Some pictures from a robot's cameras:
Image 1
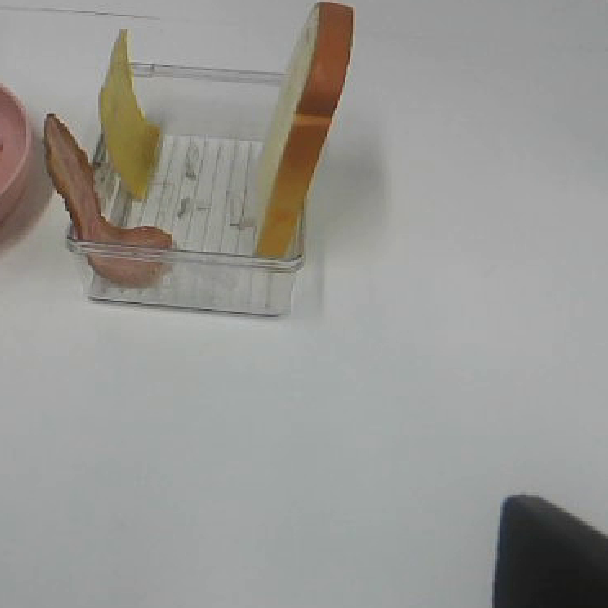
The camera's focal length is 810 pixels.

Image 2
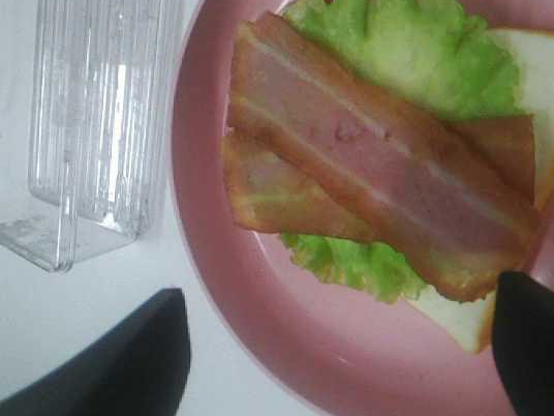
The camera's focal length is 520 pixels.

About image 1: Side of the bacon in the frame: left.
